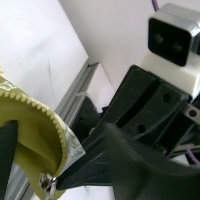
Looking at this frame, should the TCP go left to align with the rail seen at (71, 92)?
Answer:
no
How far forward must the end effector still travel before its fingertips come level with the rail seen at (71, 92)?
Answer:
around 0.291 m
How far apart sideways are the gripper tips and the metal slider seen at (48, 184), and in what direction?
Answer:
left 0.009 m
